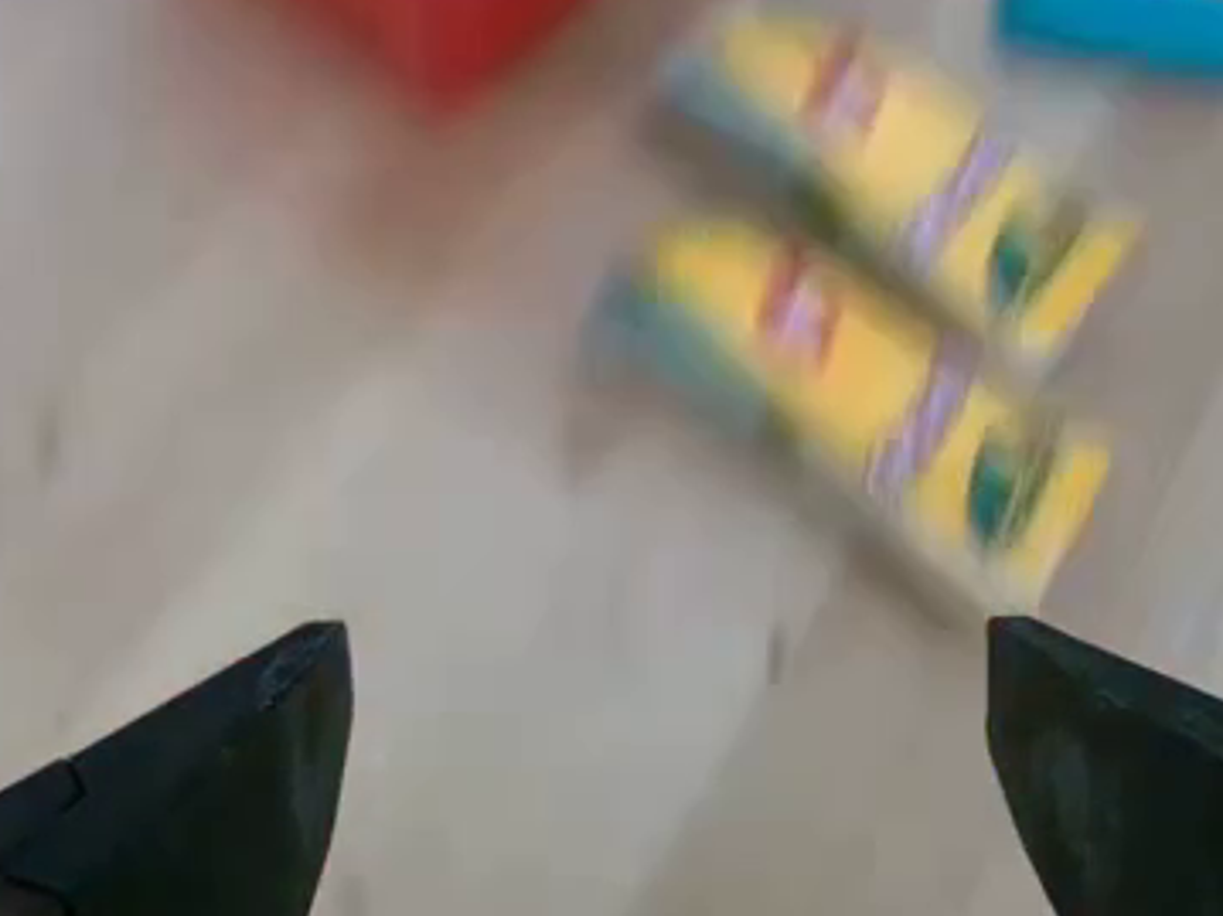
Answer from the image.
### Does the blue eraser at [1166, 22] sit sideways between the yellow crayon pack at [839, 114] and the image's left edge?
No

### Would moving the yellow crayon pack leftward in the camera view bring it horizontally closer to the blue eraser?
No

